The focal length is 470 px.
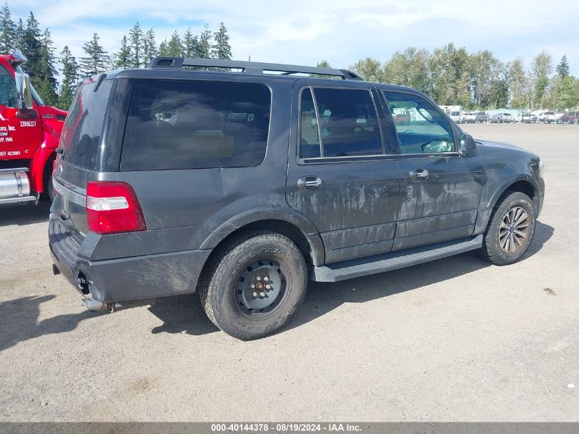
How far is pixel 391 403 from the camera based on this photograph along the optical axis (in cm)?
297

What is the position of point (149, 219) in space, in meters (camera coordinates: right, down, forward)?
(-0.95, 0.01, 3.21)

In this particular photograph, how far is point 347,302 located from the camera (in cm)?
450

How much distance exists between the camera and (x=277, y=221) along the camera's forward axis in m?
3.79

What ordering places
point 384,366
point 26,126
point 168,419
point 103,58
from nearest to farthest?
point 168,419
point 384,366
point 26,126
point 103,58

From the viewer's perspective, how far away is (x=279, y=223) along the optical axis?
12.5ft

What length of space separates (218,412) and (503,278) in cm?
359

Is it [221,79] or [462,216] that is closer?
[221,79]

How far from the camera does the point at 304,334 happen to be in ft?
12.7

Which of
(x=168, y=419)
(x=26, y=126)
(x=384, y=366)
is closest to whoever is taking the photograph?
(x=168, y=419)

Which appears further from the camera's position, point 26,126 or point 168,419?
point 26,126

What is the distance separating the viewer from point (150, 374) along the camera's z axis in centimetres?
327

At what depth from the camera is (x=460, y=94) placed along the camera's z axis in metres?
71.5

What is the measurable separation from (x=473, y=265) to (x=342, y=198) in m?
2.41

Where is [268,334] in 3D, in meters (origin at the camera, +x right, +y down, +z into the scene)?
(-0.17, 0.96, 3.83)

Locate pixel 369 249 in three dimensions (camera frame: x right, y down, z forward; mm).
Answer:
(734, 301, 4301)

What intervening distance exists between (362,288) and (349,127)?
1702 millimetres

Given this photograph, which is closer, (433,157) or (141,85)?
(141,85)

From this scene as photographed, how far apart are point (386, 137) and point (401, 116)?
40 cm

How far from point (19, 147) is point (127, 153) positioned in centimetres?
521

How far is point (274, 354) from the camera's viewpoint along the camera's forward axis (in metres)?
3.56

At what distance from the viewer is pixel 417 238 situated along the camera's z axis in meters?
4.59

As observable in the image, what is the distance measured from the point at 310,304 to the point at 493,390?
5.93 ft
